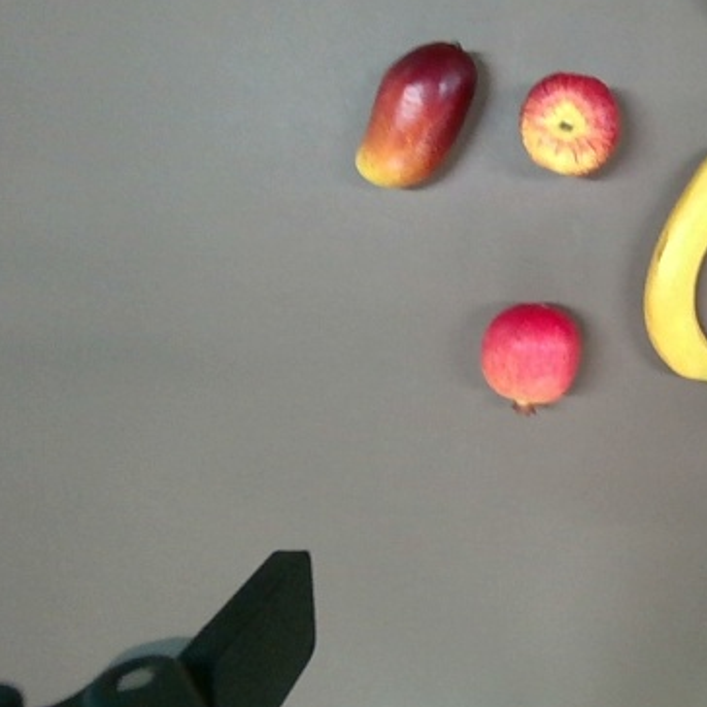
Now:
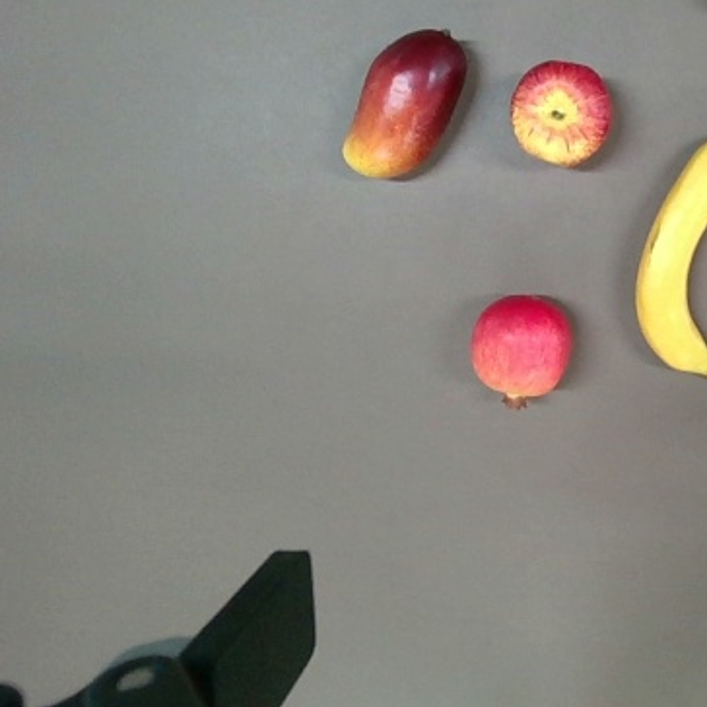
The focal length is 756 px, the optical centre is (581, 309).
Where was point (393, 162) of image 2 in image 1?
[404, 172]
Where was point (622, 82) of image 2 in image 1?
[631, 92]
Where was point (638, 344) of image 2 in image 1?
[646, 352]
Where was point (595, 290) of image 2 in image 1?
[604, 298]
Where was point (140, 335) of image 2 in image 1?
[160, 339]
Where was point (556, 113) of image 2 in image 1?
[564, 125]
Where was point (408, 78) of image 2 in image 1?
[419, 90]
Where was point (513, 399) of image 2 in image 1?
[523, 405]
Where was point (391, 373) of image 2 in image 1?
[403, 378]
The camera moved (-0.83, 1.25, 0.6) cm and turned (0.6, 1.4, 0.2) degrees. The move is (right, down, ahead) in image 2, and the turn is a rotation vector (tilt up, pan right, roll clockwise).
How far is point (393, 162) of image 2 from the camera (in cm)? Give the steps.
In image 1: (404, 172)
Lens distortion: small
Without the rotation = (404, 172) rotated by (-0.6, -1.4, -0.2) degrees = (384, 180)
Parallax in y = 180 - 162 = 18 px
Pixels from centre = 180 - 309 = -129 px
Depth = (focal length · move down - pixels from centre · move ahead) / parallax = (756 · 1.25 - (-129) · 0.6) / 18 = (945 - (-77.4)) / 18 = 1022.4 / 18 = 56.8 cm
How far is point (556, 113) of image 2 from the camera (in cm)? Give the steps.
In image 1: (564, 125)
Lens distortion: small
Without the rotation = (564, 125) rotated by (-0.6, -1.4, -0.2) degrees = (545, 133)
Parallax in y = 133 - 113 = 20 px
Pixels from centre = 133 - 309 = -176 px
Depth = (focal length · move down - pixels from centre · move ahead) / parallax = (756 · 1.25 - (-176) · 0.6) / 20 = (945 - (-105.6)) / 20 = 1050.6 / 20 = 52.5 cm
